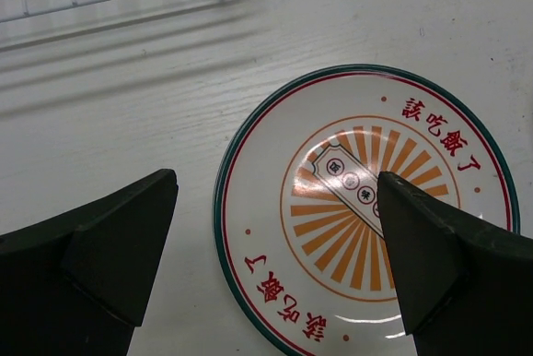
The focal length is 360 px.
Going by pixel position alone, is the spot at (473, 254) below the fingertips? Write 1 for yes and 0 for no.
1
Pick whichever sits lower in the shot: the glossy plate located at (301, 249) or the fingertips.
the glossy plate located at (301, 249)
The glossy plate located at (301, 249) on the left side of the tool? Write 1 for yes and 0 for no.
0
